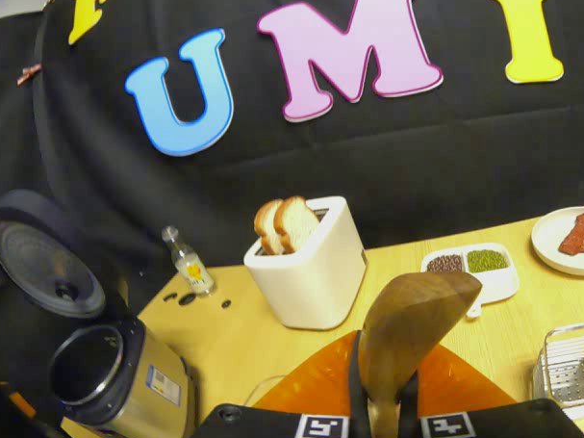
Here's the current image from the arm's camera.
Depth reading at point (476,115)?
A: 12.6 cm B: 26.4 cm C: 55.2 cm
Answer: C
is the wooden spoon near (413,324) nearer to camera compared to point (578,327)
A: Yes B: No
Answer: A
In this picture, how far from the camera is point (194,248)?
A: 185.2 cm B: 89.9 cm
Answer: B
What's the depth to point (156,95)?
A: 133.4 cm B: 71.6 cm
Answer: B
